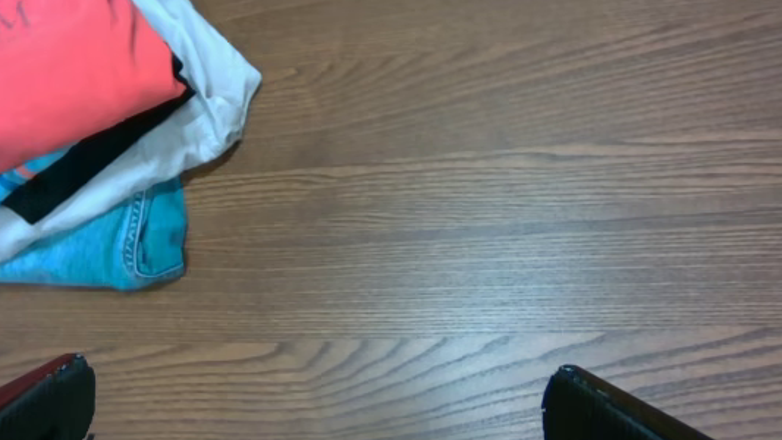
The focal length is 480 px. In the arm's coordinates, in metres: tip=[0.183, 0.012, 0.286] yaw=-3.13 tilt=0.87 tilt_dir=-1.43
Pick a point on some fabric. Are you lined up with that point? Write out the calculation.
Fabric: at (3, 49)
Going straight down, the gripper lands at: (380, 408)
Offset right in the image ≈ -0.246 m
Offset up in the image ≈ 0.229 m
Image right, in the arm's axes = (cos(yaw), sin(yaw)) = (cos(-3.13), sin(-3.13)) = (-1.000, -0.012)
Image up, in the arm's axes = (-sin(yaw), cos(yaw)) = (0.012, -1.000)
Move = offset right · image right + offset up · image up = -0.246 · (-1.000, -0.012) + 0.229 · (0.012, -1.000) = (0.249, -0.226) m
Target = tip + move = (0.183, 0.012) + (0.249, -0.226) = (0.432, -0.214) m
Distance to move = √(0.249² + (-0.226)²) = 0.336 m
Lined up (within 0.02 m)? 0.336 ≥ 0.02, so no
